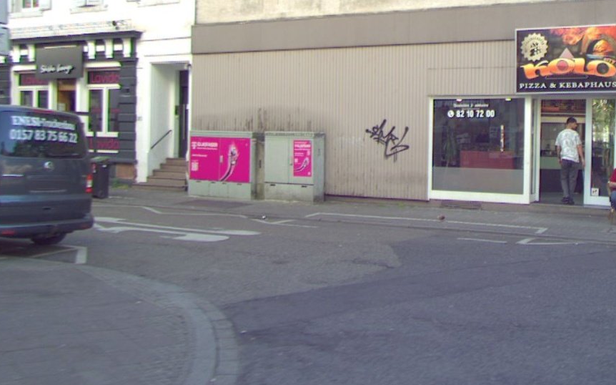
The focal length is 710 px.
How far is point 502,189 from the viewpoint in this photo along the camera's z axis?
14910 mm

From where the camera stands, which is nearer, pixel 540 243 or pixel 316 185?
pixel 540 243

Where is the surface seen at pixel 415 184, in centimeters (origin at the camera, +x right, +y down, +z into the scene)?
(245, -18, 1594)

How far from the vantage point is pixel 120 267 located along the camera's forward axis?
8477 mm

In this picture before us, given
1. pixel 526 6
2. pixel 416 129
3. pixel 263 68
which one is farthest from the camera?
pixel 263 68

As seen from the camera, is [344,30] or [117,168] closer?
[344,30]

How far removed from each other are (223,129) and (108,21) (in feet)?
18.2

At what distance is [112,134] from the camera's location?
839 inches

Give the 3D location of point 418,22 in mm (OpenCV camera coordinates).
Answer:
(2468, -3646, 15520)

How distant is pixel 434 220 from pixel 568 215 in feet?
9.28

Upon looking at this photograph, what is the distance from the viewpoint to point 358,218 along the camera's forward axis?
555 inches

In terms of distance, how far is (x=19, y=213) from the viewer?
9.41 m

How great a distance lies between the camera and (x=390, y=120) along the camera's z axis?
16149 millimetres

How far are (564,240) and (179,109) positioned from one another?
1313 cm

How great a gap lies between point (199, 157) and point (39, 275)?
10.7 meters

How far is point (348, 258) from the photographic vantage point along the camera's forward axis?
9.26 m

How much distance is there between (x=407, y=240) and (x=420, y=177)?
5123mm

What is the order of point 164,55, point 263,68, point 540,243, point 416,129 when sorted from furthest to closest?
point 164,55 → point 263,68 → point 416,129 → point 540,243

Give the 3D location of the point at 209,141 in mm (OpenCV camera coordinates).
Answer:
(-2476, -1256, 18250)

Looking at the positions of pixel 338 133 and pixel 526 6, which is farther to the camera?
pixel 338 133

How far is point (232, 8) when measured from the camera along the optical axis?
726 inches

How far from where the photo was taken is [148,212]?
48.3 feet

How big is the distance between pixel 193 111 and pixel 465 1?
312 inches
